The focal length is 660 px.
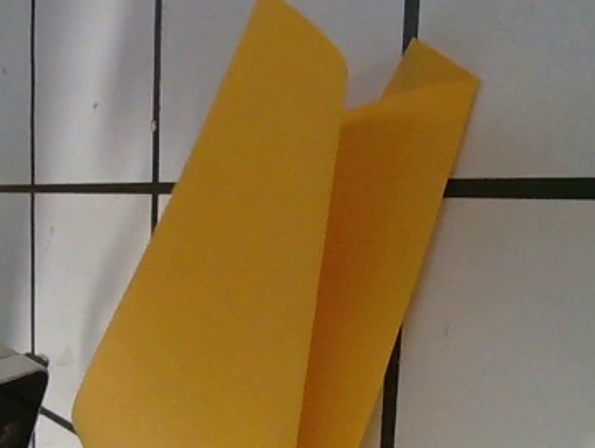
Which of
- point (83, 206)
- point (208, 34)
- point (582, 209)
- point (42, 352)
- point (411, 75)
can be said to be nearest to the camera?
point (582, 209)

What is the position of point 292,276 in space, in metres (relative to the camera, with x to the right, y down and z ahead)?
(-0.001, 0.011, 0.132)

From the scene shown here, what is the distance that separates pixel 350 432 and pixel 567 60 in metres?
0.092

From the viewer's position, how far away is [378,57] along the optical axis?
0.512ft

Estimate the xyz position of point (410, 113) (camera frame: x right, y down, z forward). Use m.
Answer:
(0.024, -0.024, 0.147)

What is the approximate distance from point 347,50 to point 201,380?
85 millimetres

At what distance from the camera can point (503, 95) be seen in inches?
5.29

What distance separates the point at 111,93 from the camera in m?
0.240

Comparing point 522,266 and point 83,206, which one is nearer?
point 522,266

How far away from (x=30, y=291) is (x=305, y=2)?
19.3 centimetres

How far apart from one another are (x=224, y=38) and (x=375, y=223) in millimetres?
80

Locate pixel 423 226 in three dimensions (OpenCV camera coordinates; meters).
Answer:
(0.027, 0.001, 0.144)

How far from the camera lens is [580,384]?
12.2 cm

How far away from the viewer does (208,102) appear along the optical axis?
0.200 m

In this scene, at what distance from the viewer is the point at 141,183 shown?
0.226m

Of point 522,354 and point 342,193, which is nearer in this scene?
point 522,354

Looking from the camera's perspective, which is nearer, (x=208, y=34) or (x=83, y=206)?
(x=208, y=34)

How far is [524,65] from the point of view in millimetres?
132

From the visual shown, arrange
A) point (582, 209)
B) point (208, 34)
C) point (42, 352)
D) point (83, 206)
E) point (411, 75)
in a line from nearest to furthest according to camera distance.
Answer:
point (582, 209) → point (411, 75) → point (208, 34) → point (83, 206) → point (42, 352)

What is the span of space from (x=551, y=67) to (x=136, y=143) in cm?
14.4

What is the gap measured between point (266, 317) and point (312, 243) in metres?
0.018

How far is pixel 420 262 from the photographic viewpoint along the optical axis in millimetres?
145

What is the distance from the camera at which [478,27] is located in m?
0.139
